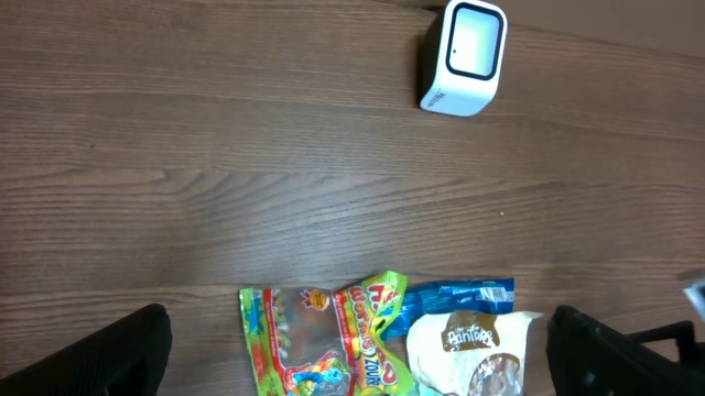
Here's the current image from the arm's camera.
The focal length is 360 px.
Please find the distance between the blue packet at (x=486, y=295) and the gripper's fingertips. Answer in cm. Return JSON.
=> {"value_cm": 38.0}
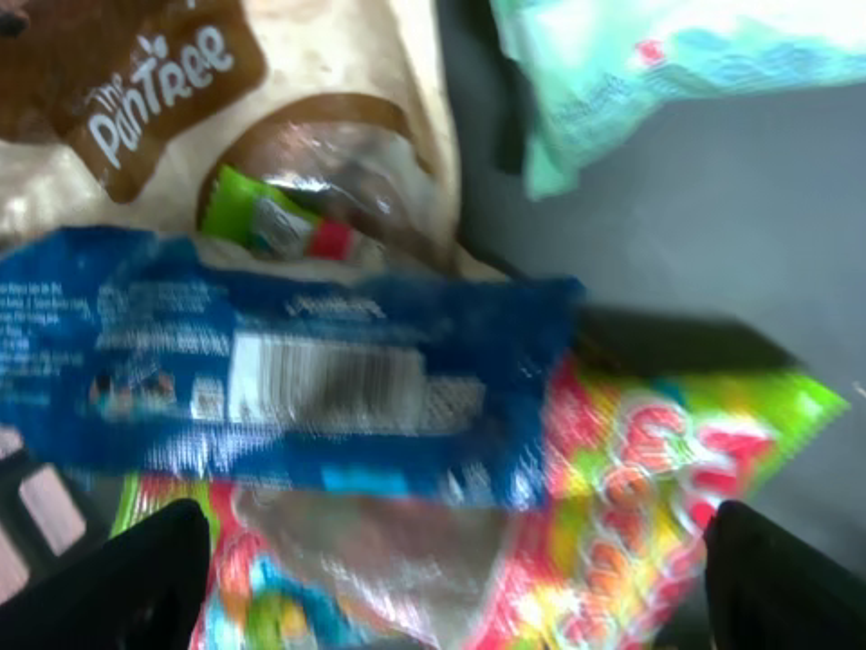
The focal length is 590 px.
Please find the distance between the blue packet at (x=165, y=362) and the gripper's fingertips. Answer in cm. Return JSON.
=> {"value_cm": 7.2}
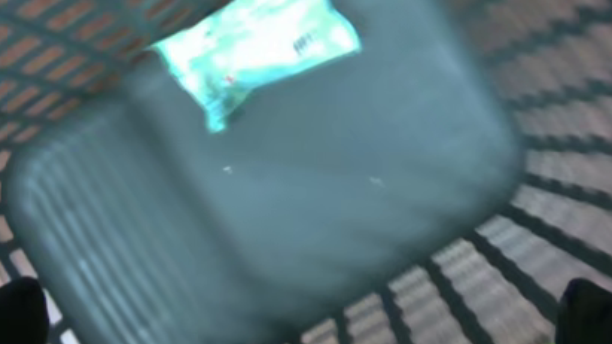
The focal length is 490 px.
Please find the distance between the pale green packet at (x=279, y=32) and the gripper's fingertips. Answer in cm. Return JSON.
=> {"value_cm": 24.5}
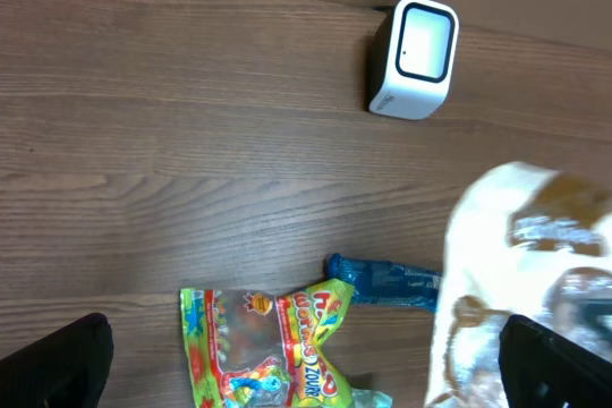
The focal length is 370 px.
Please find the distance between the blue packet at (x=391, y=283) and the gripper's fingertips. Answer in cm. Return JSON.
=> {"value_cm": 34.7}
